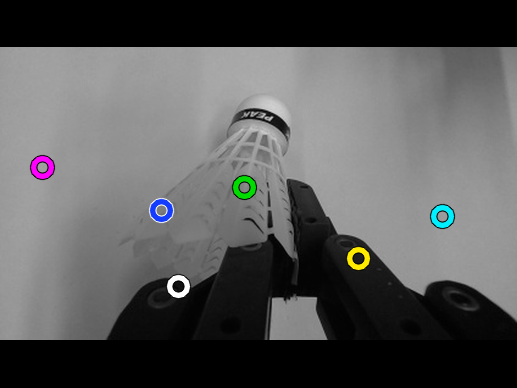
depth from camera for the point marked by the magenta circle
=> 13.1 centimeters.
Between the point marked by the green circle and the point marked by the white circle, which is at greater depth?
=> The point marked by the green circle.
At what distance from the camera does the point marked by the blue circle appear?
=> 9.0 centimeters.
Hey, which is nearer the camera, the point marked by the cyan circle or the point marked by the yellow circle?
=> The point marked by the yellow circle.
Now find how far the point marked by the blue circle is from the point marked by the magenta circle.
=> 8.8 centimeters.
